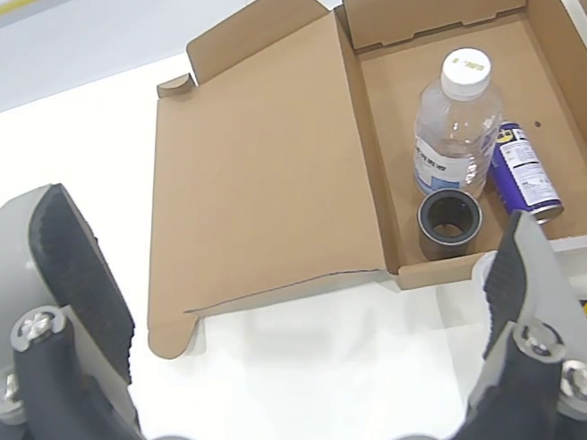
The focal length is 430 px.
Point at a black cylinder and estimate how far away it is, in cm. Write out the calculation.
Pixel: (449, 227)
Endpoints: (444, 188), (457, 252)
Span in pixels = sqrt((457 - 444)**2 + (252 - 188)**2) = 65 px
Physical span ~ 5.4 cm
Depth = focal length * physical span / span in pixels = 430 * 5.4 / 65 = 35.7 cm
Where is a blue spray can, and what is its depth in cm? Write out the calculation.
Pixel: (525, 170)
Endpoints: (496, 188), (541, 164)
Span in pixels = sqrt((541 - 496)**2 + (188 - 164)**2) = 51 px
Physical span ~ 4.4 cm
Depth = focal length * physical span / span in pixels = 430 * 4.4 / 51 = 37.1 cm
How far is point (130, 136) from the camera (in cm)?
58.4
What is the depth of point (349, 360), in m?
0.395
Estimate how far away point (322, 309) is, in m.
0.420
